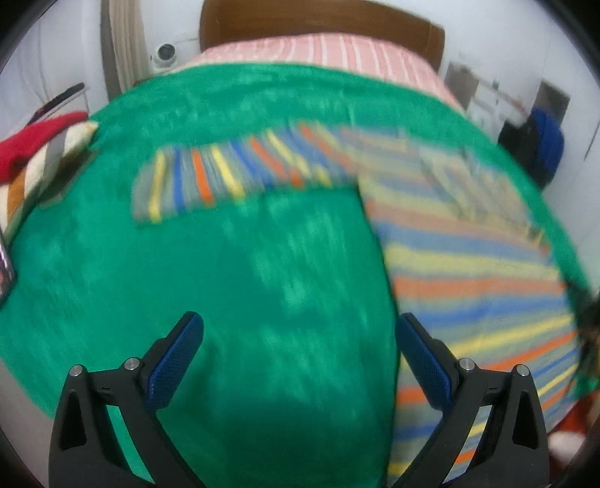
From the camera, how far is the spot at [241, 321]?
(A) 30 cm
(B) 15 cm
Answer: B
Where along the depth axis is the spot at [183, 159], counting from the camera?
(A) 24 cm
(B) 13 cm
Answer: A
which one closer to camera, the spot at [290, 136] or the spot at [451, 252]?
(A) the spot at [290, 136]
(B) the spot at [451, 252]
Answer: B
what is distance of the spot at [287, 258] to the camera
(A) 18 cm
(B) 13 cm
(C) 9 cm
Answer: A
